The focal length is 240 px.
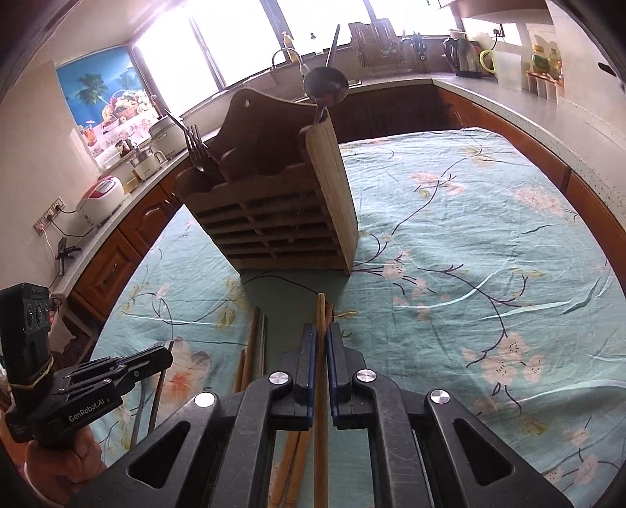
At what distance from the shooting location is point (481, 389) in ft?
0.364

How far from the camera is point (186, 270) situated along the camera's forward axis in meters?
0.311

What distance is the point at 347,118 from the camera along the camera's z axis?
36.87 inches

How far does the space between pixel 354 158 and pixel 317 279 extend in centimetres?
25.1

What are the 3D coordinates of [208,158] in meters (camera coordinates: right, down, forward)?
(-0.110, -0.110, 0.207)

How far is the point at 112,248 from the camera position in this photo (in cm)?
73.5

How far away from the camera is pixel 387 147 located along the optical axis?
37.1 centimetres

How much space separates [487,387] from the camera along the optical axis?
0.359 ft

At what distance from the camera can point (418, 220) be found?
22.9 cm

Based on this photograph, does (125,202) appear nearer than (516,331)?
No

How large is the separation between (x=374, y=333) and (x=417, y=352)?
0.116 feet

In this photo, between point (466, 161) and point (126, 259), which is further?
point (126, 259)

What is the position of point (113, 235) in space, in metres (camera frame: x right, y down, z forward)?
(-0.860, -0.135, 0.735)

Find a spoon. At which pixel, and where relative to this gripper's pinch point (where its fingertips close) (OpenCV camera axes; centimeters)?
[327,84], offset (0.6, -16.1, -0.1)

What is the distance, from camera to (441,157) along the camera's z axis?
30.1 cm

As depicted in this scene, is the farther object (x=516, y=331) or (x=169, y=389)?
(x=169, y=389)

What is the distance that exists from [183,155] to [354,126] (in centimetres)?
94.1

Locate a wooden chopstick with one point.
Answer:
[321, 309]

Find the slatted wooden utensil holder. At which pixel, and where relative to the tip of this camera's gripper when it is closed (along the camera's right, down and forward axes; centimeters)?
[274, 223], offset (-3.5, -7.2, 5.8)

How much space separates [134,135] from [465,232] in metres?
2.150
